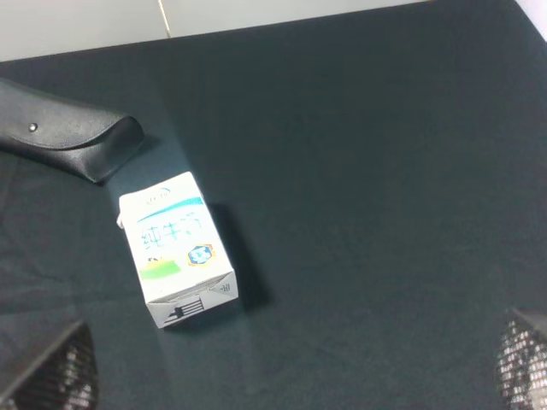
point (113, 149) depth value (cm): 47.7
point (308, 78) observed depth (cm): 56.7
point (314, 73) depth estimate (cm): 57.1
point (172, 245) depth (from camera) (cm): 38.6
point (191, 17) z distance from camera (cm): 63.8
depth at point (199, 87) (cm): 57.2
